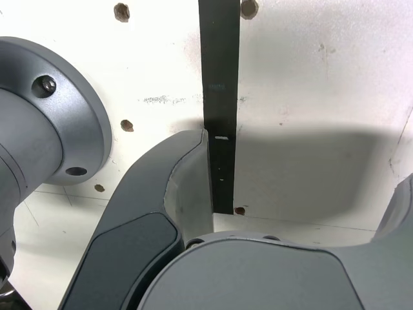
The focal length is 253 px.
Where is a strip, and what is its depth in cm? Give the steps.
Position in the image: (219, 97)
Edge pixels: (203, 107), (236, 107)
Span in pixels = 236 - 203 = 33 px
True span ≈ 1.9 cm
Distance from the camera = focal length × true span / span in pixels = 253 × 1.9 / 33 = 14.6 cm
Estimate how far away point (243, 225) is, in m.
0.202
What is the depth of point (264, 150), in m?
0.160
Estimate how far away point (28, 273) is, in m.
0.320
